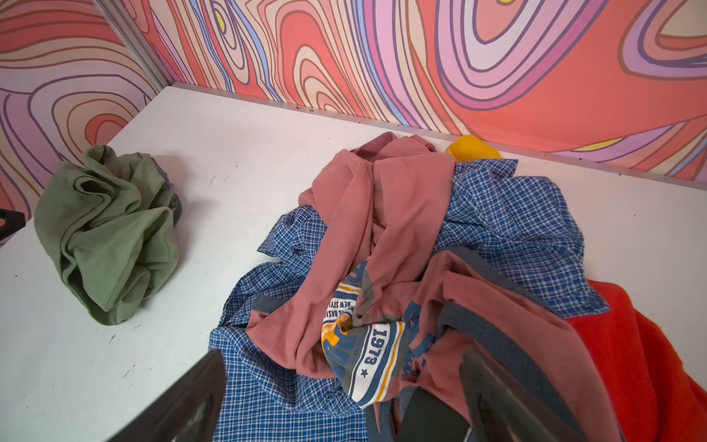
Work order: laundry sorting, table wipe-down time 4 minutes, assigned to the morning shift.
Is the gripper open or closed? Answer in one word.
Open

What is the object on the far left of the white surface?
It is a crumpled piece of olive green fabric.

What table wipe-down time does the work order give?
4 minutes

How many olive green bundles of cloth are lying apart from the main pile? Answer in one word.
One

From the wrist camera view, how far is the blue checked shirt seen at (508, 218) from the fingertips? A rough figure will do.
212 mm.

